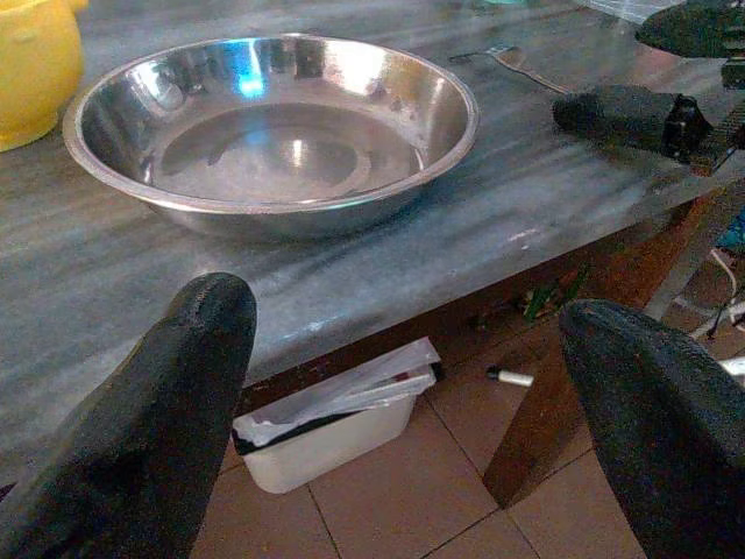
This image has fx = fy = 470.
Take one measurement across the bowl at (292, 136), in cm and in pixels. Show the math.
Real size ≈ 15.4 cm
Edge pixels: (67, 147), (476, 128)
Size in the image = √((476 − 67)² + (147 − 128)²) = 409 px
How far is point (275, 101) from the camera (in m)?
0.24
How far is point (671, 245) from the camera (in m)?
0.35
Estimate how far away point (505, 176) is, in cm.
22.0
